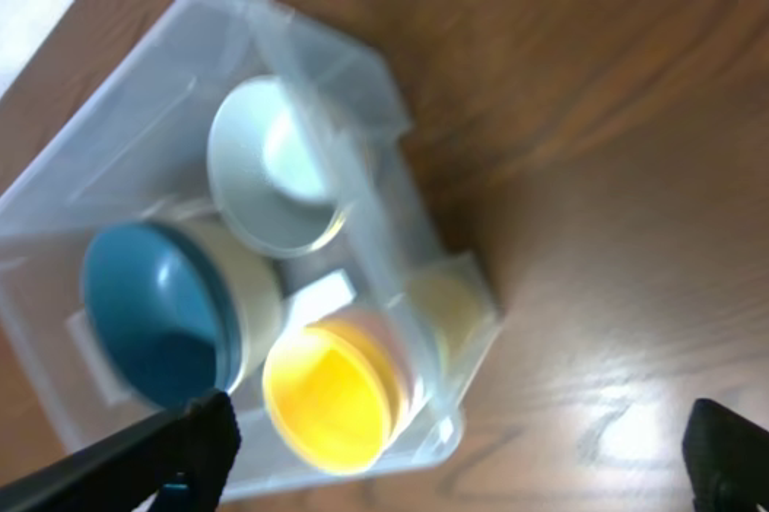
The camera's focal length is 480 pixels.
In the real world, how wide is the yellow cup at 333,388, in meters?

0.08 meters.

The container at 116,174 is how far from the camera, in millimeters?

373 millimeters.

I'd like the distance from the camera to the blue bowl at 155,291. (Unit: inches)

17 inches.

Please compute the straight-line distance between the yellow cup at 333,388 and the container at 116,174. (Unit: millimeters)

269 millimeters.

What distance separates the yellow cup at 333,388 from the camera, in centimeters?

26 centimeters.

